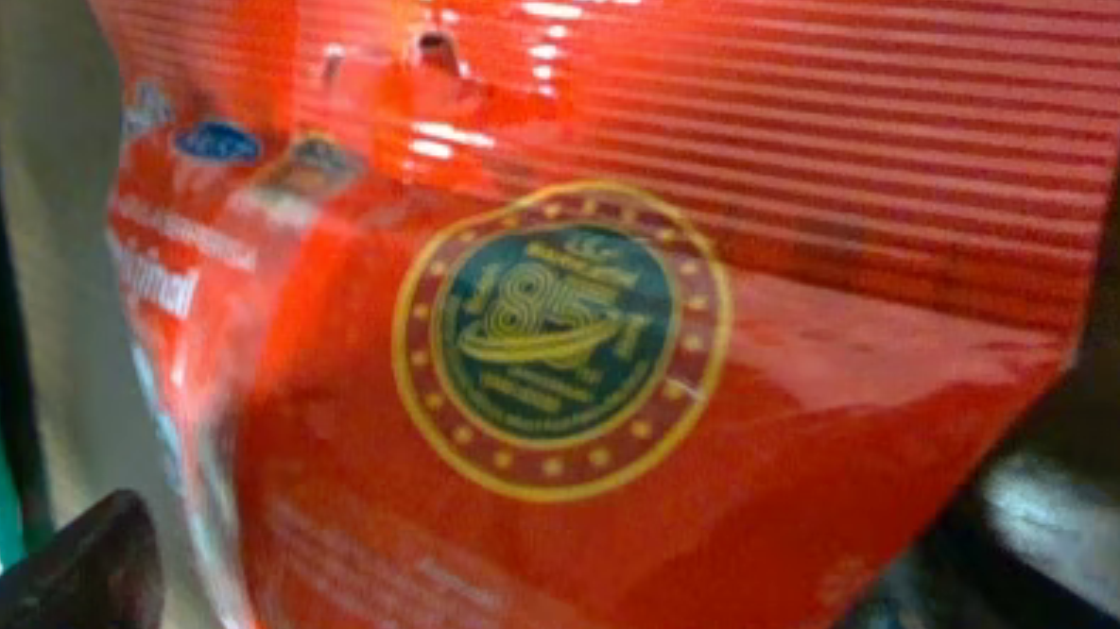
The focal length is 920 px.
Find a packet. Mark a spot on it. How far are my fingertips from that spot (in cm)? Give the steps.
Where the fingertips would meet: at (471, 557), depth ≈ 9.5 cm
Packet: at (605, 211), depth ≈ 9.9 cm
Ahead = object depth - fingertip depth = 9.9 - 9.5 = 0.4 cm
Right of the fingertips ≈ 1.4 cm
Down from the fingertips ≈ -3.6 cm
Total distance = √(ahead² + right² + down²) = √(0.4² + 1.4² + (-3.6)²) = 3.9 cm
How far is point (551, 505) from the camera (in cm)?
8.3
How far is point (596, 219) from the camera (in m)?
0.10
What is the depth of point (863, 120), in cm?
8.5
